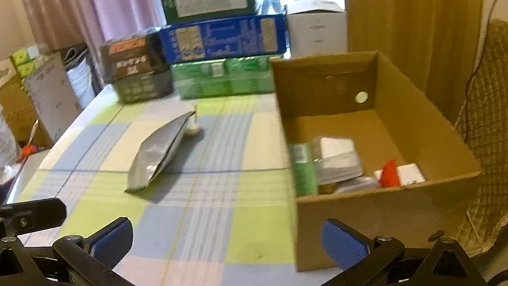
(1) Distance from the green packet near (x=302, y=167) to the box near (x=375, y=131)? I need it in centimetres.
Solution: About 22.3 centimetres, straight-line.
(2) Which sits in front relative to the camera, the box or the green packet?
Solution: the green packet
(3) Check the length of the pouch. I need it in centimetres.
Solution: I'd say 17.7 centimetres.
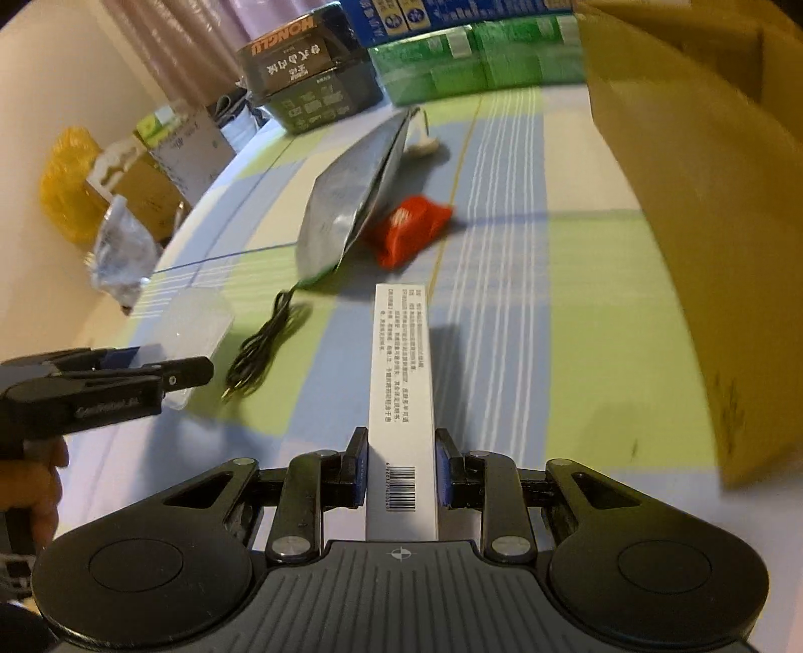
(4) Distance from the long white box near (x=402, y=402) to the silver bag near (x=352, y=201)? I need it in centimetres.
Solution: About 17.1 centimetres, straight-line.
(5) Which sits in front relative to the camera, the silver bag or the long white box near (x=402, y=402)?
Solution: the long white box
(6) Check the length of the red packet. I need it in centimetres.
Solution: I'd say 6.1 centimetres.
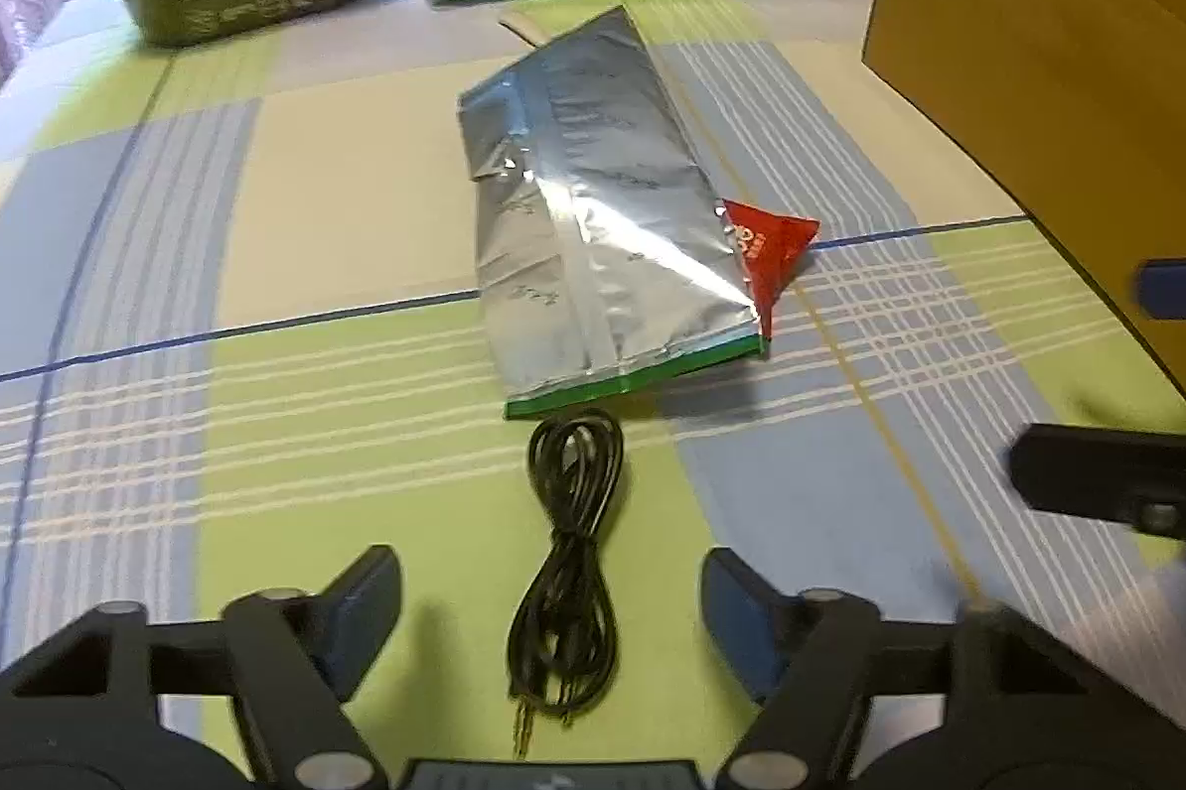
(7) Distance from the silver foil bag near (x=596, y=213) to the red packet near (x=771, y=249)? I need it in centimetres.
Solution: About 7.0 centimetres, straight-line.
